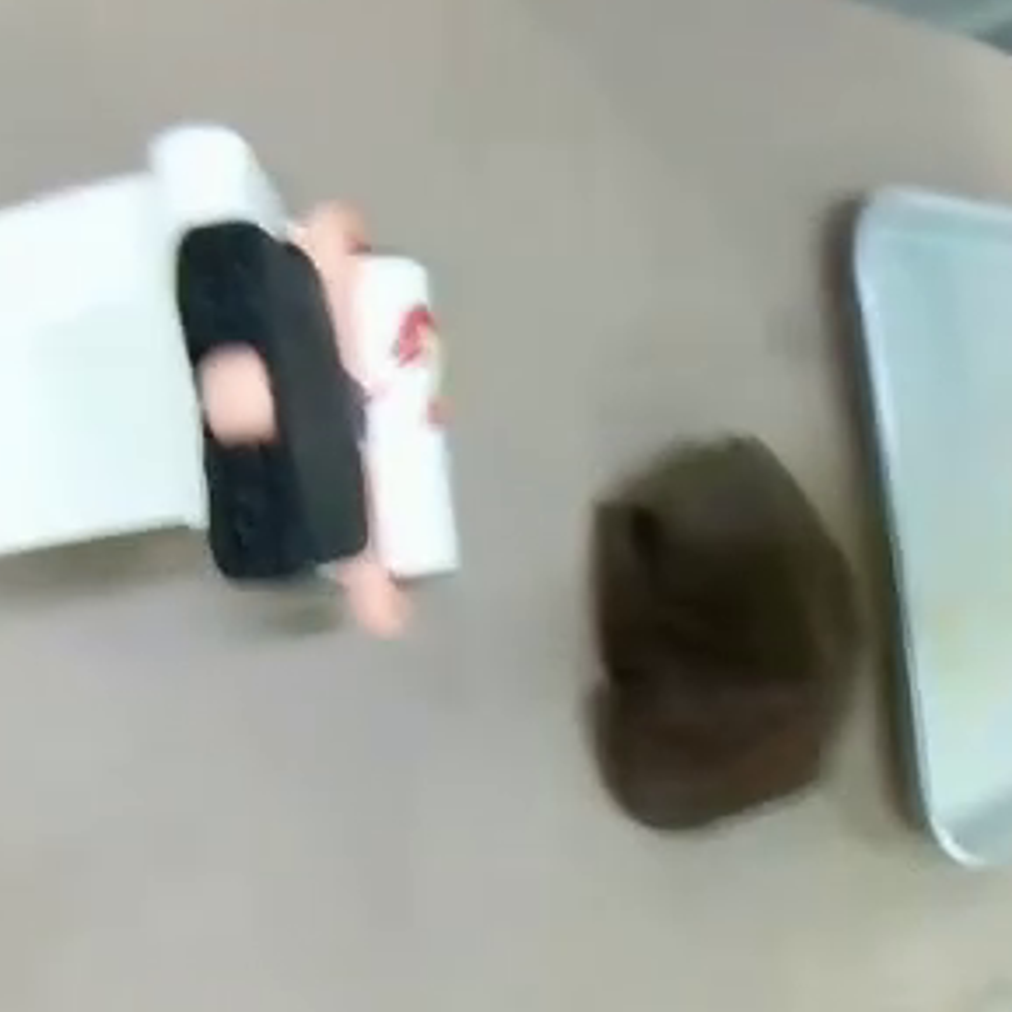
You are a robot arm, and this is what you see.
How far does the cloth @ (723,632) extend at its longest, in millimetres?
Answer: 165 mm.
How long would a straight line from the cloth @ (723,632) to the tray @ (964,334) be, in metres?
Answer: 0.30 m.
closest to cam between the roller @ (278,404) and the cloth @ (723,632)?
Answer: The roller.
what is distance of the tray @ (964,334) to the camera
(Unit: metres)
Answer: 0.68 m.
